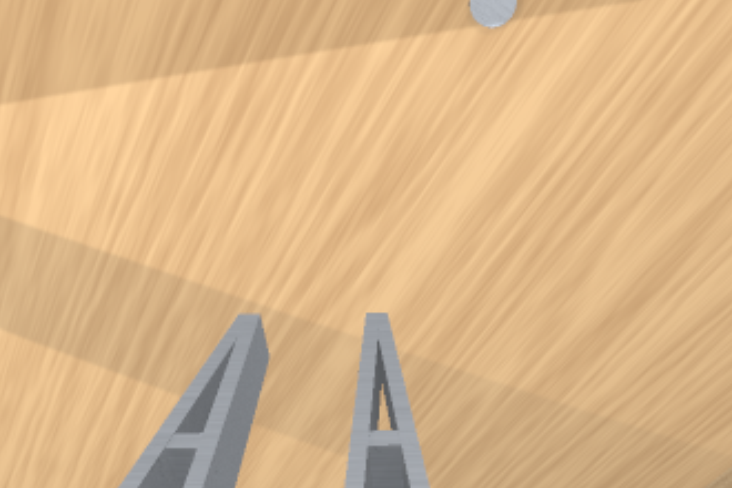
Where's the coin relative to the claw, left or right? right
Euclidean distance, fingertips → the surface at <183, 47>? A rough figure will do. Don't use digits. thirty centimetres
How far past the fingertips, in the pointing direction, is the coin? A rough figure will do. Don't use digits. twenty-eight centimetres
